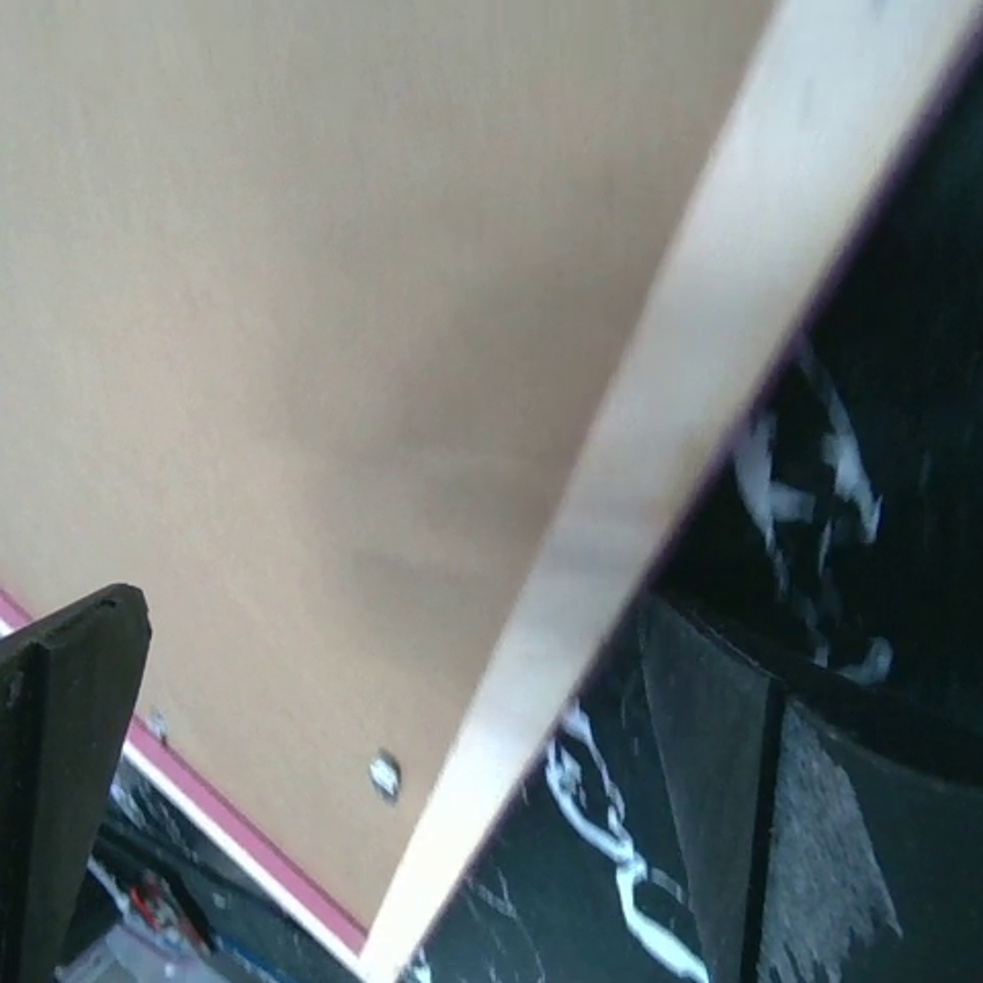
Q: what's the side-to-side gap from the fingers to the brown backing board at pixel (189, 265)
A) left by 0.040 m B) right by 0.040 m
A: A
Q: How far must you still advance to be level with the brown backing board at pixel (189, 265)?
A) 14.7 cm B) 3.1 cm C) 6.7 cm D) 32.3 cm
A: C
